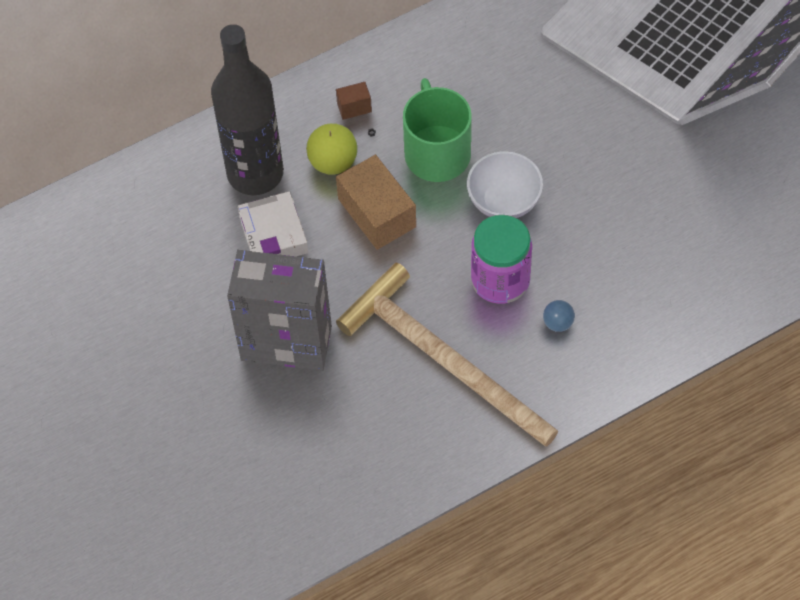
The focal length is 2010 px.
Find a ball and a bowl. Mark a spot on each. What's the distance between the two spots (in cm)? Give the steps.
Ball: at (558, 315), depth ≈ 248.7 cm
Bowl: at (504, 184), depth ≈ 262.0 cm
Offset across the image ≈ 18.0 cm
Depth offset = 262.0 − 248.7 = 13.3 cm
Total distance = √(offset across the image² + depth offset²) = √(18.0² + 13.3²) = 22.4 cm
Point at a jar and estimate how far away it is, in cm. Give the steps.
Location: (501, 259)
Edge pixels: (471, 259), (531, 259)
Size in pixels = 531 − 471 = 60 px
Real size ≈ 7.4 cm
Distance = focal length × real size / size in pixels = 2010 × 7.4 / 60 = 247.9 cm
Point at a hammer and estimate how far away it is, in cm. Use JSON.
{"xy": [439, 351], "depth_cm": 248.2}
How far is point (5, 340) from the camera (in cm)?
253.3
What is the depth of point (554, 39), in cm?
272.0
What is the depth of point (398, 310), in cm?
251.1
